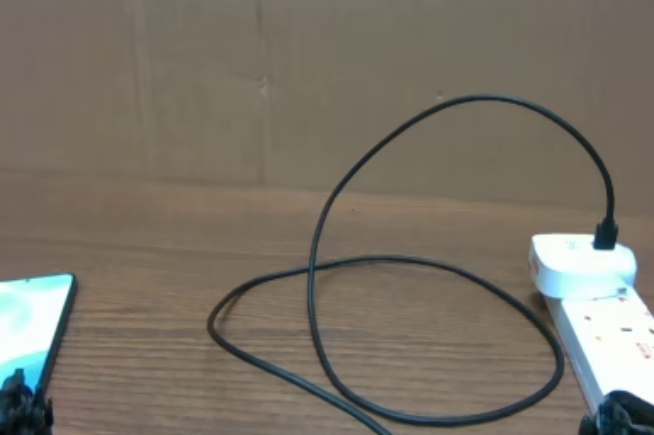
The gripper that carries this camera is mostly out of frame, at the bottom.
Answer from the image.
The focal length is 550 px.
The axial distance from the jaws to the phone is 0.24 m.
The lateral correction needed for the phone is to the left.
